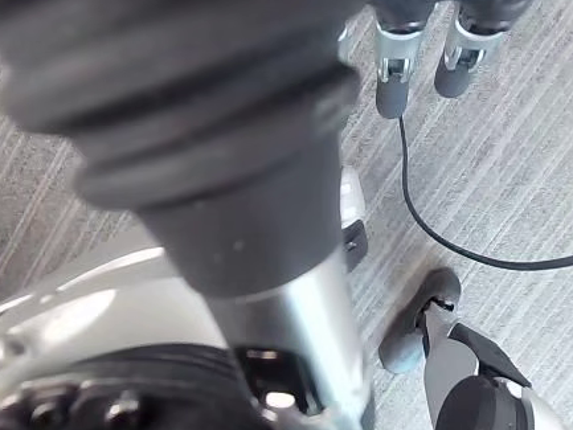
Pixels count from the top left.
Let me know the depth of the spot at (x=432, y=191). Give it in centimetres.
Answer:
62.1 centimetres
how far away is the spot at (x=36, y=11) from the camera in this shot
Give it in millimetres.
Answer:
44 millimetres
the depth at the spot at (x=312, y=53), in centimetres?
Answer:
5.5 centimetres
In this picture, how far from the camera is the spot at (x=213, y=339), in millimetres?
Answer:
126 millimetres
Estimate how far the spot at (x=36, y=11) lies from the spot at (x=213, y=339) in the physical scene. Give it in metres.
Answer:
0.101 metres
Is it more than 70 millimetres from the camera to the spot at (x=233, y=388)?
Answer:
Yes
